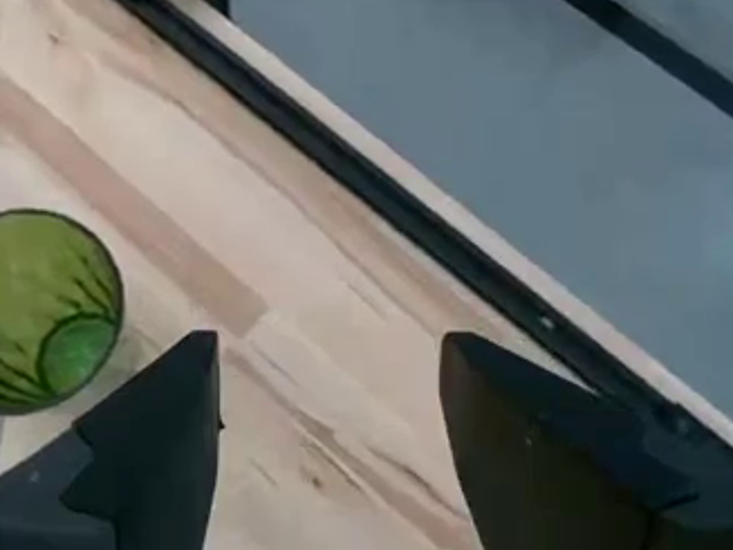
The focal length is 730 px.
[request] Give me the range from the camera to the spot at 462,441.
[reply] 10.1 centimeters
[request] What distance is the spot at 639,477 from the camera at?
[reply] 6.8 centimeters
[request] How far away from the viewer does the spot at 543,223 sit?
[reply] 146.7 centimeters
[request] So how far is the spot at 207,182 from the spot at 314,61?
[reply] 106.2 centimeters
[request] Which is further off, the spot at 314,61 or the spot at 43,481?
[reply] the spot at 314,61
